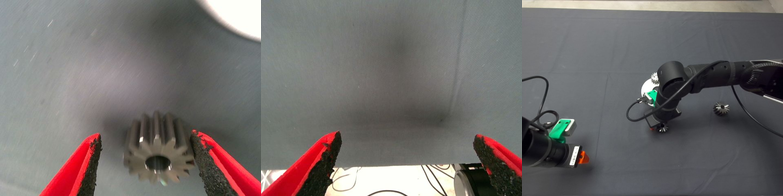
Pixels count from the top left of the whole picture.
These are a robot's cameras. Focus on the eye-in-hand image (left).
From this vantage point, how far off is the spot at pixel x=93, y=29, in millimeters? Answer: That's 80 mm.
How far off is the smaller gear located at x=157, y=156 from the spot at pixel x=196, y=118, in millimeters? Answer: Close to 35 mm.
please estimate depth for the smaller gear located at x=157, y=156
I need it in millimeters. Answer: Roughly 93 mm.
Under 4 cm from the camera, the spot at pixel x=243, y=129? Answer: No
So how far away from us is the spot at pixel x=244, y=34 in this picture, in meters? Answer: The spot at pixel x=244, y=34 sits about 0.073 m away.
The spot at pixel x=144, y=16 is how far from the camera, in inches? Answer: Its depth is about 2.9 in.
